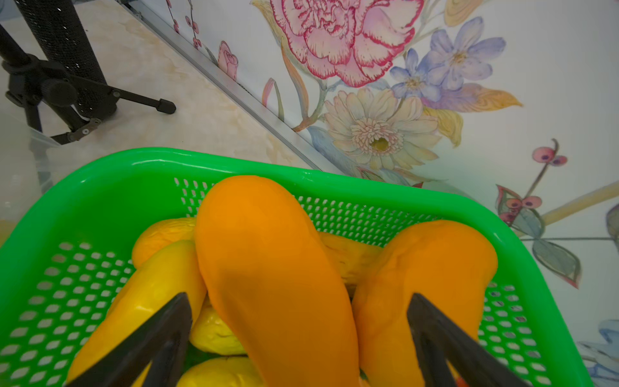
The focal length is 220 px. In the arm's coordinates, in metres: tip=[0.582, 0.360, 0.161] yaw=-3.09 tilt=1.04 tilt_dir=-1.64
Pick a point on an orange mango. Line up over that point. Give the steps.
Orange mango: at (268, 268)
Where the gripper would land: (292, 313)
Gap right in the picture ≈ -0.016 m
Gap up in the picture ≈ 0.021 m
Picture right, in the arm's axes = (cos(yaw), sin(yaw)) = (cos(-3.09), sin(-3.09)) = (-0.999, -0.052)
Picture up, in the arm's axes = (-sin(yaw), cos(yaw)) = (0.052, -0.999)
Move = gap right · picture right + gap up · picture up = -0.016 · (-0.999, -0.052) + 0.021 · (0.052, -0.999) = (0.017, -0.020) m
Target = tip + move = (0.582, 0.360) + (0.017, -0.020) = (0.599, 0.340) m
Distance to move = √(0.017² + (-0.020)²) = 0.026 m
Lined up already (within 0.02 m)? 0.026 ≥ 0.02, so no
